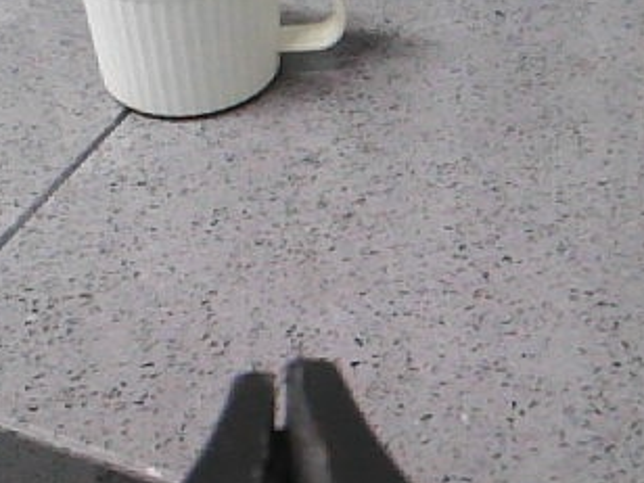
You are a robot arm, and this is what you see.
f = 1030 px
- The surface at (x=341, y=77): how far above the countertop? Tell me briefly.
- Measured up from the countertop, the surface at (x=341, y=77) is at 0.0 centimetres.
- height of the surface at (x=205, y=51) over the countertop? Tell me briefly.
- The surface at (x=205, y=51) is 3.2 centimetres above the countertop.
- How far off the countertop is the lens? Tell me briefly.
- The lens's height over the countertop is 23.2 centimetres.
